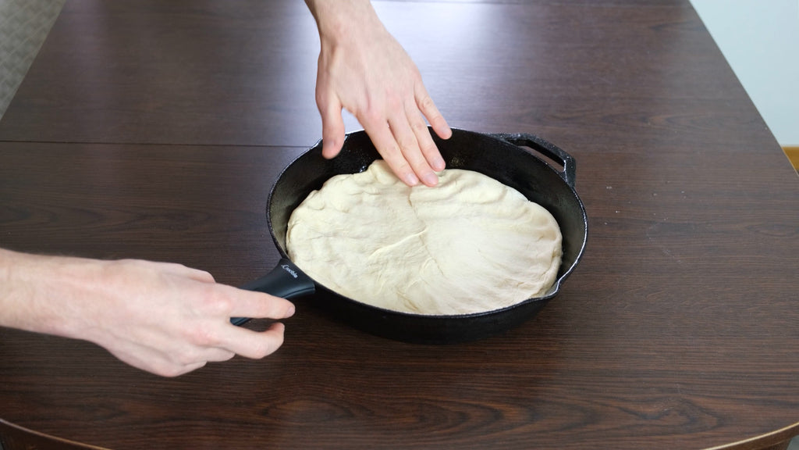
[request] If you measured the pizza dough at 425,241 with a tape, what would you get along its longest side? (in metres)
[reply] 0.271m
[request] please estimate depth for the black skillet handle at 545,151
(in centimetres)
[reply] 113.2cm
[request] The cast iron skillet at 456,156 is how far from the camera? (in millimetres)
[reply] 1171mm
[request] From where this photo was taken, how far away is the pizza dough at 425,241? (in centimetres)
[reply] 107.0cm
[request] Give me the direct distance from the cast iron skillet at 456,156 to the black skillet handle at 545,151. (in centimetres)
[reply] 9.9cm
